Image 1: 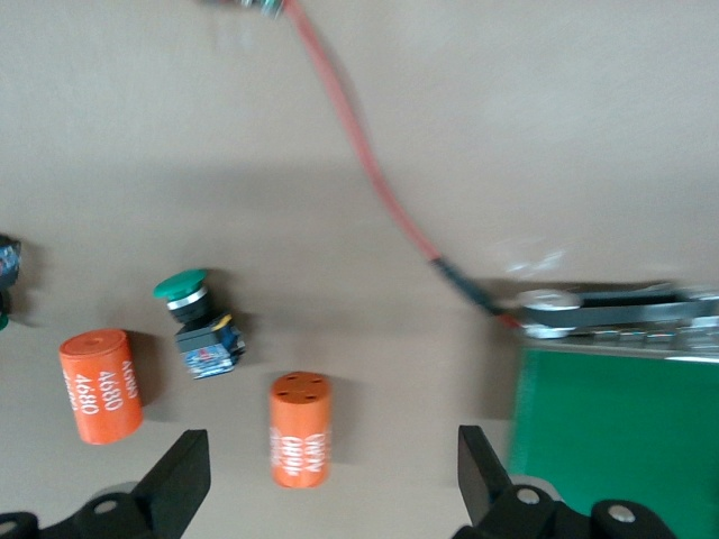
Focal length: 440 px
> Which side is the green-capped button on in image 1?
left
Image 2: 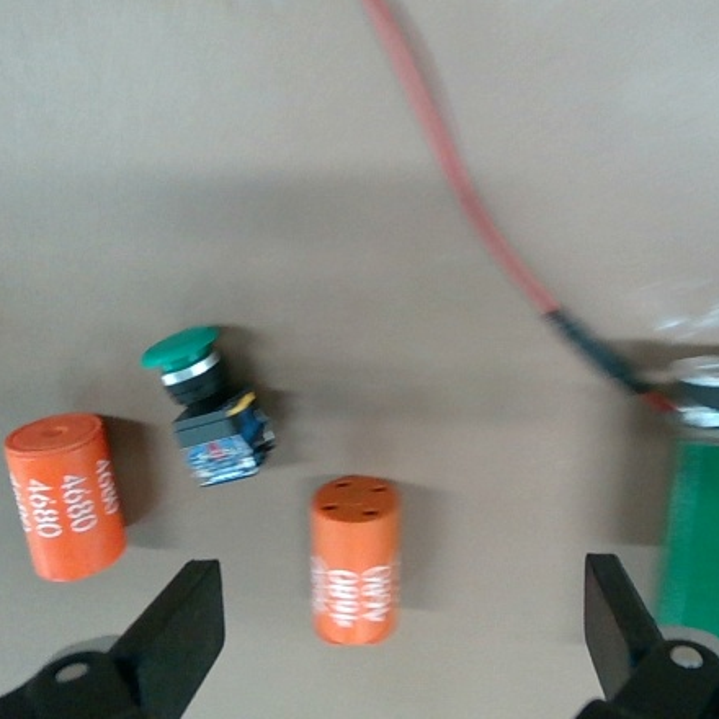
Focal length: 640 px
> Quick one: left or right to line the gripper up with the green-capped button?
left
